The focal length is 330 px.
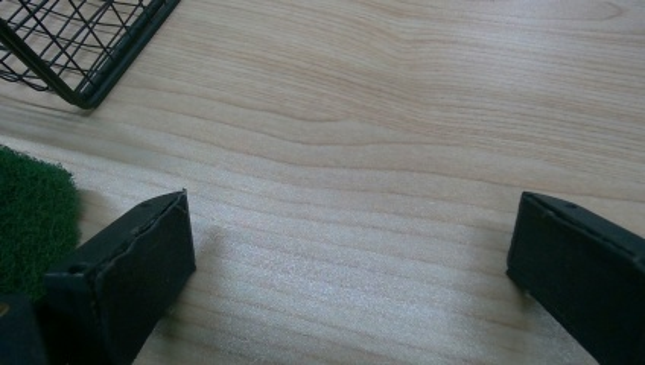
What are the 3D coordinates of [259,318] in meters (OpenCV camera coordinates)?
(-0.017, 0.037, 0.090)

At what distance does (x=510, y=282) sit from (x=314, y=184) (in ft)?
0.21

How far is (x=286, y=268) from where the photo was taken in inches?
3.79

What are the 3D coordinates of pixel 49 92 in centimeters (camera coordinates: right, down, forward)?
(-10.6, -3.5, 12.7)

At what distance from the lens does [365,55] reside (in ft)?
0.45

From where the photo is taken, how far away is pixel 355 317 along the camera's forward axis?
0.09 m

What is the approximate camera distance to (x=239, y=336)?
8.8 cm

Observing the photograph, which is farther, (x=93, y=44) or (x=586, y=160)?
(x=93, y=44)

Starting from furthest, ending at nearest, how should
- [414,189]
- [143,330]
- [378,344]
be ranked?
[414,189] → [378,344] → [143,330]

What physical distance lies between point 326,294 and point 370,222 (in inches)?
1.00

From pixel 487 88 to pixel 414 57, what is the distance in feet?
0.10

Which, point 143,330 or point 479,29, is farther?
point 479,29

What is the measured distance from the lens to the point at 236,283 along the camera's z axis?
0.09 metres

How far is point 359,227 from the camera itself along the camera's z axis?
0.10 meters

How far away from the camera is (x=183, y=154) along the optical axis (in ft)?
0.38

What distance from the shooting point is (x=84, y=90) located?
122mm

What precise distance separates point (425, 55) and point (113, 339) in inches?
5.38

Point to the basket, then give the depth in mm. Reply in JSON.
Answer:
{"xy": [92, 46], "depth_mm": 137}
